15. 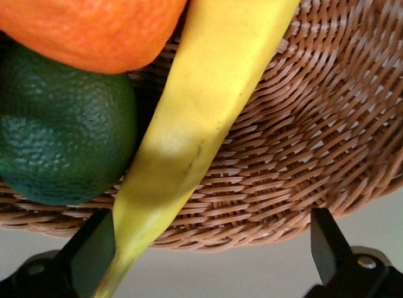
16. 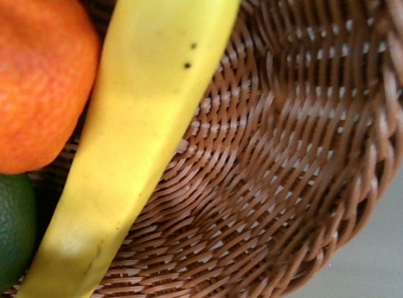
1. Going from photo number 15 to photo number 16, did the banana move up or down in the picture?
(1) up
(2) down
(2) down
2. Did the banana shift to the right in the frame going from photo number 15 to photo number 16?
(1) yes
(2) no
(2) no
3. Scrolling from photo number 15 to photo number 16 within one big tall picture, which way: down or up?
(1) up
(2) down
(1) up
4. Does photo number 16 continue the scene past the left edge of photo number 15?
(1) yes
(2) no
(2) no
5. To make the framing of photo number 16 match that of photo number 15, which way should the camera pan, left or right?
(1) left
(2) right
(1) left
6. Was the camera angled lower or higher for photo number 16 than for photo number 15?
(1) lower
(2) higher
(2) higher
